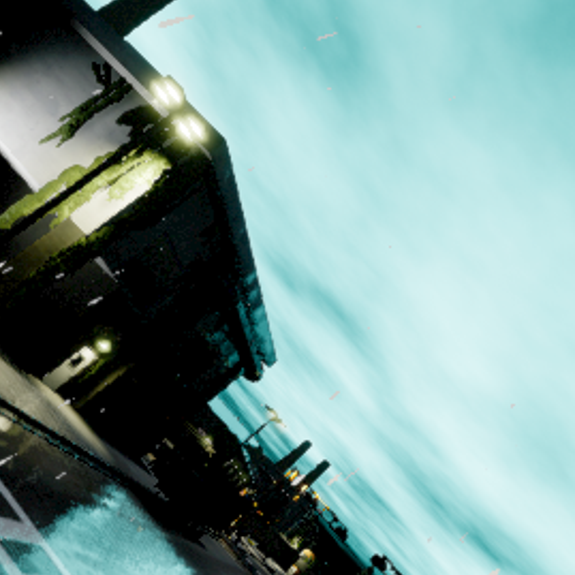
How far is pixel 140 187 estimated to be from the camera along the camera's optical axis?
80.8 ft

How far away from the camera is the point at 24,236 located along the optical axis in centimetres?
2941

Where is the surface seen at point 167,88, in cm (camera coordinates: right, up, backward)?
(-372, 600, -2295)

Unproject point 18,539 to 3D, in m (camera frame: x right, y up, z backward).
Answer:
(-4.81, -4.52, -11.76)

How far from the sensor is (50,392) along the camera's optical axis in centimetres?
2899

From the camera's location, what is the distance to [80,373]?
30.7 metres

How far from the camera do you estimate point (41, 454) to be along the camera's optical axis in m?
19.2

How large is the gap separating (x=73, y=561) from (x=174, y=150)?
1535 centimetres

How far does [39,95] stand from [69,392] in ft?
40.8

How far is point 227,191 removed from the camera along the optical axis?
26846 mm

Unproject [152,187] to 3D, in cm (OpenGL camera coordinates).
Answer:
(-459, 323, -2451)

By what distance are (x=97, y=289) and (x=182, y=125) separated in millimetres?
7567

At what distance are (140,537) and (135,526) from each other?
972 mm

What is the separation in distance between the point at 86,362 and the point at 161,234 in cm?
721

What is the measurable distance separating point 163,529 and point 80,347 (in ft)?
28.6

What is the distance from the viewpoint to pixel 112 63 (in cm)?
2736

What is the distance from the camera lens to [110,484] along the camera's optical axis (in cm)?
2582

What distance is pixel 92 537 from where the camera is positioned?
54.7 ft
